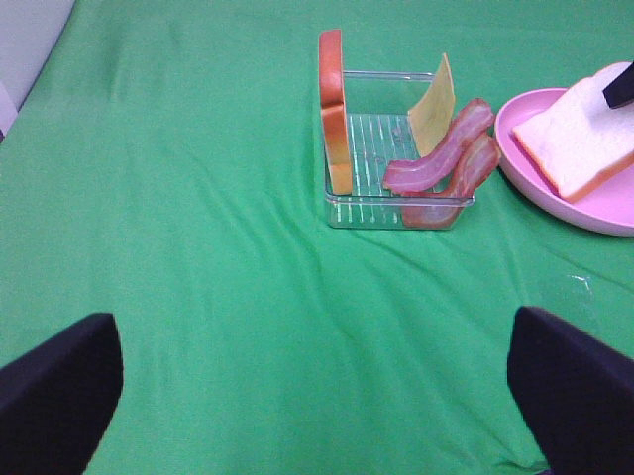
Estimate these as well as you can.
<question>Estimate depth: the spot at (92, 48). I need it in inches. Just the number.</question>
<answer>24.7</answer>
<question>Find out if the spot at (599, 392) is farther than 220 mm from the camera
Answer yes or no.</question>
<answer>no</answer>
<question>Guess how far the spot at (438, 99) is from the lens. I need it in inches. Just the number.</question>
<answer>20.4</answer>
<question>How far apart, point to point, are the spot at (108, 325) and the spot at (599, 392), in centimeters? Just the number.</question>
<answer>10.2</answer>
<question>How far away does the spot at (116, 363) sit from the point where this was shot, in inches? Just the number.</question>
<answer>4.6</answer>
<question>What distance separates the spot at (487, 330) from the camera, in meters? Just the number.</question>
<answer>0.402</answer>
